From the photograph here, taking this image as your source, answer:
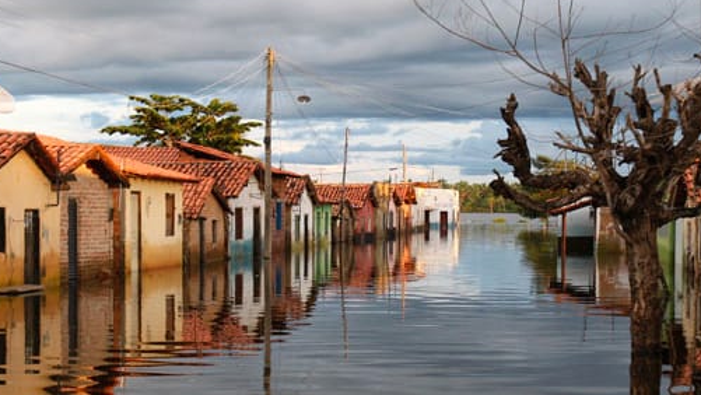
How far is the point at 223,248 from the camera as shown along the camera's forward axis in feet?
165

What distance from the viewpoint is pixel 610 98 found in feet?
52.3

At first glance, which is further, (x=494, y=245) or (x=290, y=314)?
(x=494, y=245)

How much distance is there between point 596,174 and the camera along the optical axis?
54.9 ft

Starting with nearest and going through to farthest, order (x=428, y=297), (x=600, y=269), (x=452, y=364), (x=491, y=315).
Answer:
(x=452, y=364) → (x=491, y=315) → (x=428, y=297) → (x=600, y=269)

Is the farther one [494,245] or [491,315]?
[494,245]

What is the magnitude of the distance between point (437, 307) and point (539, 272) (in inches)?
646

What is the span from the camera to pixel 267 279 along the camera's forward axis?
3612 cm

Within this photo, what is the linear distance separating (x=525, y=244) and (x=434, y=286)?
45.7m

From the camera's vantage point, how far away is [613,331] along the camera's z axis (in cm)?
2005

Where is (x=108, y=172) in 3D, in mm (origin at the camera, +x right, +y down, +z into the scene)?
(-7606, -757, 37304)

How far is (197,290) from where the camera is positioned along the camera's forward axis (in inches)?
1225

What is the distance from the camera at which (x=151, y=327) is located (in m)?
20.8

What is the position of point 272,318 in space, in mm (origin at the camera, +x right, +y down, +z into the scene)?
(-1512, 2340, 22584)

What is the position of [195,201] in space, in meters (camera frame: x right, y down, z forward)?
(-6.04, 0.15, 45.95)

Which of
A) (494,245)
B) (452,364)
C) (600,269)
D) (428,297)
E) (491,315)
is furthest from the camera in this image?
(494,245)

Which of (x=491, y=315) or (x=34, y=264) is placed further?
(x=34, y=264)

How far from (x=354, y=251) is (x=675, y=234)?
977 inches

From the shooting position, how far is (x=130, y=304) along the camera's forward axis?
26059 mm

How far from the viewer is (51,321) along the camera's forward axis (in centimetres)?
2181

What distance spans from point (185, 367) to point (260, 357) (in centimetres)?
134

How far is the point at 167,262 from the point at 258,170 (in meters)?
13.9

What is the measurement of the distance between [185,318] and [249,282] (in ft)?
42.4
